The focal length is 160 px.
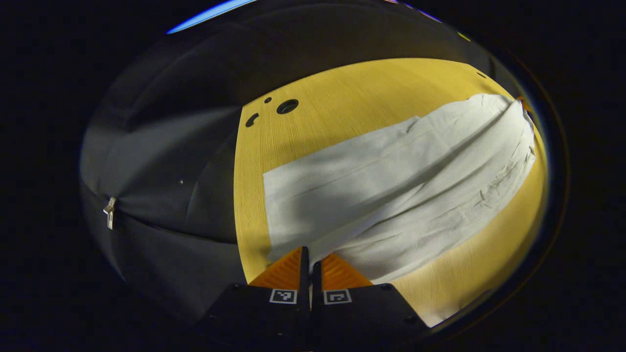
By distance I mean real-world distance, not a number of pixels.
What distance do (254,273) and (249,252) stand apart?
38mm

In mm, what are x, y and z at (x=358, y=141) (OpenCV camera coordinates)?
(70, -66, 225)

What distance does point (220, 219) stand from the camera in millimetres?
434

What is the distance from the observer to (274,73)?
0.329 metres

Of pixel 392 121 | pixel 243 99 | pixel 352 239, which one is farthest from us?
pixel 243 99

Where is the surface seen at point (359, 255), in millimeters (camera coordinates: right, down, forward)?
(49, 92, 142)

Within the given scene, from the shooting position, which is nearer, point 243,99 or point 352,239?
point 352,239

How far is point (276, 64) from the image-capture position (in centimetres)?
29.0

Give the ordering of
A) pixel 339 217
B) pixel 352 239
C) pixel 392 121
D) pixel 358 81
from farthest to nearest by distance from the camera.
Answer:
1. pixel 358 81
2. pixel 392 121
3. pixel 339 217
4. pixel 352 239

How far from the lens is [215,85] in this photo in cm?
28.4

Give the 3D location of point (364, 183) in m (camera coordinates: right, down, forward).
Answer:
(0.066, 0.006, 0.190)

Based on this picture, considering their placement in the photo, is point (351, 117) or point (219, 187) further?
point (219, 187)

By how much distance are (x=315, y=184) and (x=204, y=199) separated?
44.0 centimetres

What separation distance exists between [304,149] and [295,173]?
5.3cm

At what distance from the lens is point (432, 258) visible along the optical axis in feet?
0.368

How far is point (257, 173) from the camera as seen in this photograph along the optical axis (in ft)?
0.870

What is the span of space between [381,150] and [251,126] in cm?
31.5

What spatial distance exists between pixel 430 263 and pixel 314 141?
0.264 m

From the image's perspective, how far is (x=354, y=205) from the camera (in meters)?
0.180

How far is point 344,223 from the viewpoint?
6.77 inches

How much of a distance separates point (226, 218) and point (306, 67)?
22.90 inches

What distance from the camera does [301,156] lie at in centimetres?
24.9

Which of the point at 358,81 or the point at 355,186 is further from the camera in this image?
the point at 358,81
